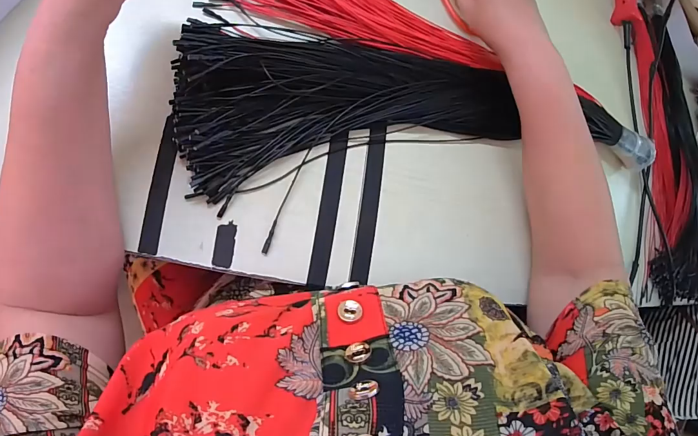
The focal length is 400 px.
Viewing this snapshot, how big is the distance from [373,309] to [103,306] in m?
0.184

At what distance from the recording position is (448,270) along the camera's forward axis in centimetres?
33.7

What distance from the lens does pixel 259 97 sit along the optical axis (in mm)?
274

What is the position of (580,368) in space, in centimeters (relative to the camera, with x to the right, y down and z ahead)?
(15.7, 10.0, 21.7)

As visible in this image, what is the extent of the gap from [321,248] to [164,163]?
0.135 m

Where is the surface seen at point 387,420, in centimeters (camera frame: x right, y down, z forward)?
(2.2, 9.5, 17.0)

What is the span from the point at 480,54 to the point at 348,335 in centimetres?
28.2

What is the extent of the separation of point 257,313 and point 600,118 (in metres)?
0.412

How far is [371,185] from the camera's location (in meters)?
0.321

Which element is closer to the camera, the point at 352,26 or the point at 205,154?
the point at 205,154

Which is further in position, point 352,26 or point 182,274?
point 182,274

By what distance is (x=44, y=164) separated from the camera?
16.8cm

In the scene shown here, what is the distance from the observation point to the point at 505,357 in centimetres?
20.7

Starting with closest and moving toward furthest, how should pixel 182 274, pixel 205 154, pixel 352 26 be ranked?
pixel 205 154 < pixel 352 26 < pixel 182 274

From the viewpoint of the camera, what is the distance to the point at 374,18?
31.5 cm

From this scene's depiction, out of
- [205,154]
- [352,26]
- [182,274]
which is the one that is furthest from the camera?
[182,274]

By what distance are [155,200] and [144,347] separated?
112 mm

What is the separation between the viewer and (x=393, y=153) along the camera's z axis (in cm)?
32.9

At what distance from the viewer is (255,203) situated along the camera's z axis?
0.287 meters

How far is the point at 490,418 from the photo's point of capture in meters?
0.177

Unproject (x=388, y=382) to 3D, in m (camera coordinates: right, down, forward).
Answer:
(0.022, 0.082, 0.186)

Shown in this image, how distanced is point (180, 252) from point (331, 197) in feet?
0.400
